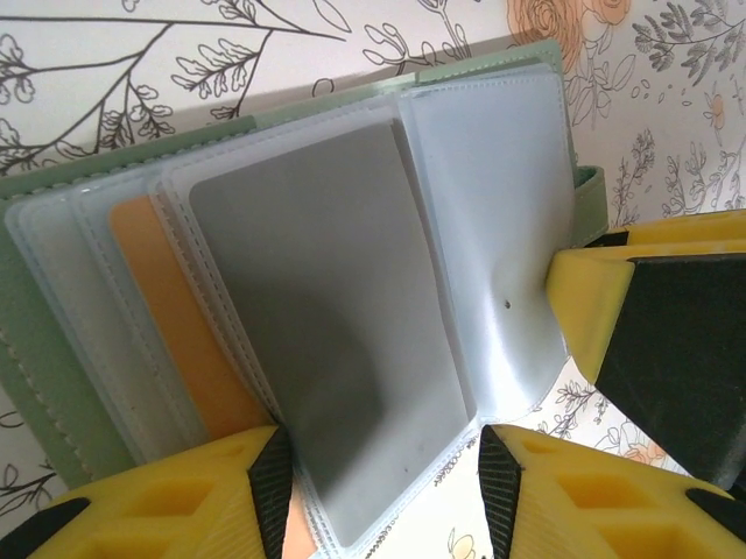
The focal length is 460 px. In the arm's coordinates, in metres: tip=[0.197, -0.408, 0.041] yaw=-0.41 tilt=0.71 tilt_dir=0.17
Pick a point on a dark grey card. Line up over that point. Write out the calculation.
Dark grey card: at (316, 327)
Where the gripper would land: (353, 426)
Error right in the image ~ -0.009 m
Error up in the image ~ 0.025 m
Image right, in the arm's axes = (cos(yaw), sin(yaw)) = (cos(-0.41), sin(-0.41)) = (0.917, -0.399)
Image up, in the arm's axes = (-sin(yaw), cos(yaw)) = (0.399, 0.917)
Move = error right * image right + error up * image up = -0.009 * (0.917, -0.399) + 0.025 * (0.399, 0.917) = (0.002, 0.027) m
New position = tip + move = (0.197, -0.408) + (0.002, 0.027) = (0.199, -0.381) m
Length of the move = sqrt(0.002**2 + 0.027**2) = 0.027 m
Lined up to begin with (within 0.02 m)? 0.027 >= 0.02, so no
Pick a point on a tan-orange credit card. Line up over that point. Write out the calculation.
Tan-orange credit card: at (176, 316)
Where the gripper would land: (353, 426)
Error right in the image ~ -0.036 m
Error up in the image ~ 0.029 m
Image right, in the arm's axes = (cos(yaw), sin(yaw)) = (cos(-0.41), sin(-0.41)) = (0.917, -0.399)
Image up, in the arm's axes = (-sin(yaw), cos(yaw)) = (0.399, 0.917)
Move = error right * image right + error up * image up = -0.036 * (0.917, -0.399) + 0.029 * (0.399, 0.917) = (-0.021, 0.041) m
New position = tip + move = (0.197, -0.408) + (-0.021, 0.041) = (0.176, -0.367) m
Length of the move = sqrt((-0.021)**2 + 0.041**2) = 0.046 m
Lined up to begin with (within 0.02 m)? 0.046 >= 0.02, so no
